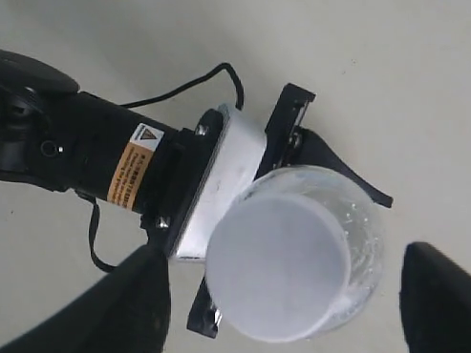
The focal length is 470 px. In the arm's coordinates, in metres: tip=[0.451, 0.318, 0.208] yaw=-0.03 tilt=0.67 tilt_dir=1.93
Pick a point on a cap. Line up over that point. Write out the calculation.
Cap: pixel (278, 267)
Where the gripper would land: (288, 281)
Offset right in the image ≈ -0.001 m
Offset up in the image ≈ 0.004 m
Image right, in the arm's axes = (cos(yaw), sin(yaw)) = (cos(-0.03), sin(-0.03)) = (1.000, -0.030)
Image up, in the arm's axes = (-sin(yaw), cos(yaw)) = (0.030, 1.000)
Move = offset right × image right + offset up × image up = -0.001 × (1.000, -0.030) + 0.004 × (0.030, 1.000) = (-0.001, 0.004) m
Goal = tip + move = (0.451, 0.318) + (-0.001, 0.004) = (0.450, 0.322) m
Length of the move = √((-0.001)² + 0.004²) = 0.004 m
Lined up before the move (within 0.02 m)? 0.004 < 0.02, so yes
